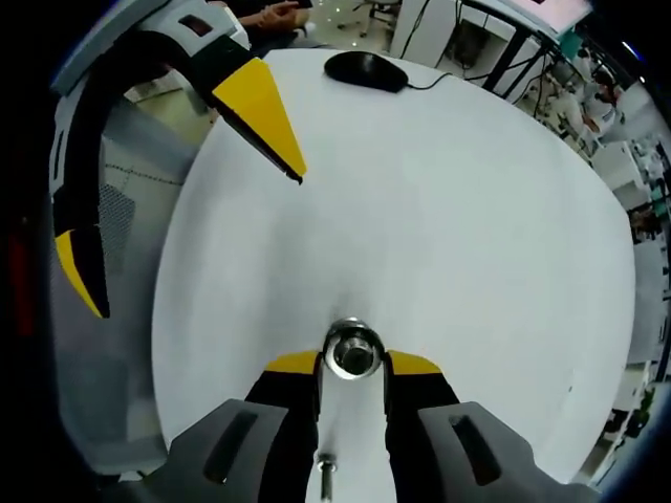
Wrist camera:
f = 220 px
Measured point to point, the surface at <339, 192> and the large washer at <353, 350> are 13.5 cm apart.
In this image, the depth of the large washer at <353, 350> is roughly 11.3 cm.
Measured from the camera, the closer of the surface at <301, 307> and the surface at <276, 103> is the surface at <276, 103>.
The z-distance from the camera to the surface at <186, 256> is 17.7 cm.
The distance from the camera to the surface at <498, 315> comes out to 17.8 cm.
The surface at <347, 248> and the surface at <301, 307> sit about 6.1 cm from each other.
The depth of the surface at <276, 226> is 18.5 cm.
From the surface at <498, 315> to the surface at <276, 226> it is 22.9 cm.
